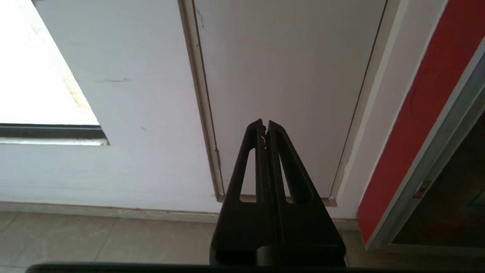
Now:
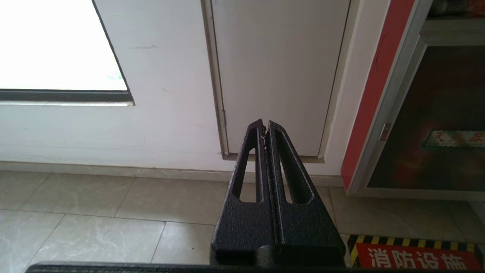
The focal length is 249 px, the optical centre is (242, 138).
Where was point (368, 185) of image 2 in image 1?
[393, 242]
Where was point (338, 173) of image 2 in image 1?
[353, 216]
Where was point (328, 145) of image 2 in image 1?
[343, 188]
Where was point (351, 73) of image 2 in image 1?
[376, 111]
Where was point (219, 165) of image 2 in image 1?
[214, 207]
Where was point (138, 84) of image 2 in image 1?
[110, 122]
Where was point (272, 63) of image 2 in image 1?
[276, 98]
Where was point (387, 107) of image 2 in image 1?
[428, 162]
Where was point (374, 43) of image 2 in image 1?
[409, 77]
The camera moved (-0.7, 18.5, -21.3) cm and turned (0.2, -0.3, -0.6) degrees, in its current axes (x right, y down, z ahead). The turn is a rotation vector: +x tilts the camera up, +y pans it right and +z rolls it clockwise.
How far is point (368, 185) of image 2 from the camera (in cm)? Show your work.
Same point in image 1: (393, 242)
Lens distortion: small
Corrected for the turn = (393, 242) rotated by (-0.2, 0.3, 0.6) degrees = (394, 245)
Disparity in y = 245 - 185 = 60 px
Pixels from centre = 245 - 138 = 107 px
Depth = (focal length · move down - pixels from centre · move ahead) / disparity = (249 · 18.5 - 107 · (-21.3)) / 60 = (4606.5 - (-2279.1)) / 60 = 6885.6 / 60 = 114.8 cm
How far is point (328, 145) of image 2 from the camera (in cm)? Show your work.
Same point in image 1: (343, 188)
Lens distortion: small
Corrected for the turn = (343, 188) rotated by (-0.2, 0.3, 0.6) degrees = (344, 190)
Disparity in y = 190 - 145 = 45 px
Pixels from centre = 190 - 138 = 52 px
Depth = (focal length · move down - pixels from centre · move ahead) / disparity = (249 · 18.5 - 52 · (-21.3)) / 45 = (4606.5 - (-1107.6)) / 45 = 5714.1 / 45 = 127.0 cm
